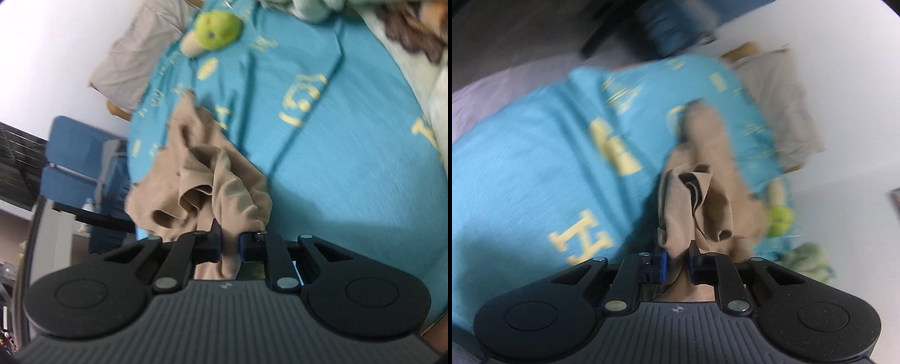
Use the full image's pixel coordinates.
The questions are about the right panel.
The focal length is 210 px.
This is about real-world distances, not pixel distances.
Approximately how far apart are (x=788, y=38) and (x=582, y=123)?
1.288 metres

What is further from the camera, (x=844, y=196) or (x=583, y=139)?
(x=844, y=196)

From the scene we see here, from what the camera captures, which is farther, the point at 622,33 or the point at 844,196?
the point at 844,196

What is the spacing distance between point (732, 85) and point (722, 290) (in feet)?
2.574

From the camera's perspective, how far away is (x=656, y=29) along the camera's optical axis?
0.754 meters

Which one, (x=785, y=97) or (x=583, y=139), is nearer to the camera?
(x=583, y=139)

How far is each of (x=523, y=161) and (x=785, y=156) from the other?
1.195m

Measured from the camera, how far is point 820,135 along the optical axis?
1.092 m

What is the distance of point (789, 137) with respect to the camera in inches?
39.28

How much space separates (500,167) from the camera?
12.7 cm

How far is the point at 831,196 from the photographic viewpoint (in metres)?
1.160

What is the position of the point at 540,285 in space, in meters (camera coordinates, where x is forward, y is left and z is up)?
(0.061, 0.052, -0.034)

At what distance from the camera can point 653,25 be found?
73.9 centimetres

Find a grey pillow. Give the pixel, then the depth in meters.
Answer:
(780, 106), 0.923 meters

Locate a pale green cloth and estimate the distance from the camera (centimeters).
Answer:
(807, 260), 50.5 centimeters

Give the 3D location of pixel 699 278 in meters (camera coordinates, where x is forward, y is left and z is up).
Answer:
(0.105, -0.012, -0.044)

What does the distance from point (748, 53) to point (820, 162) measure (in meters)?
0.871

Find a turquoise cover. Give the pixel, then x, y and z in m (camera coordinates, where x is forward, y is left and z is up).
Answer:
[536, 174], at (0.151, 0.121, 0.018)

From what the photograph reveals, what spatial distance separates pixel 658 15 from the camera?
2.283ft

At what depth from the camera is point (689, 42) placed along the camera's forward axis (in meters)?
0.794

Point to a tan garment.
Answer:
[704, 196]
